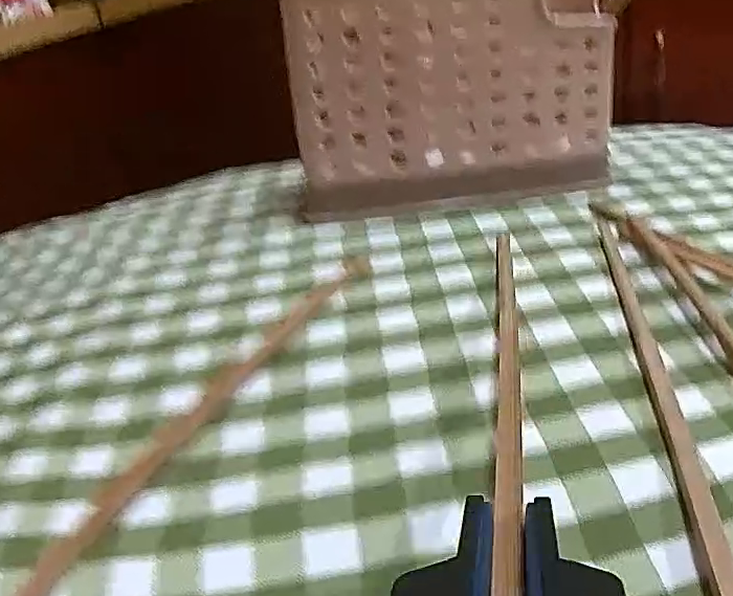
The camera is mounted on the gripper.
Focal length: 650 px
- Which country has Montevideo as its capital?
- Montevideo is the capital of Uruguay.
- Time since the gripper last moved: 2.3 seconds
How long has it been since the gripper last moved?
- It has been 2.3 seconds since the gripper last moved.
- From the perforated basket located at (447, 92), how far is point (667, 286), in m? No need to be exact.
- 0.16 m
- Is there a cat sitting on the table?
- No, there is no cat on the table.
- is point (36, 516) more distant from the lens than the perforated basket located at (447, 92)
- no
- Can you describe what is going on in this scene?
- Several thin wooden sticks lie across a cloth-covered table, and a dark gripper at the bottom is lined up with one of them. A pale brownish plastic container with rows of holes stands at the far side of the table. Dark reddish-brown surfaces can be seen behind it.
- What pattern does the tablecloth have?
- Green and white checks
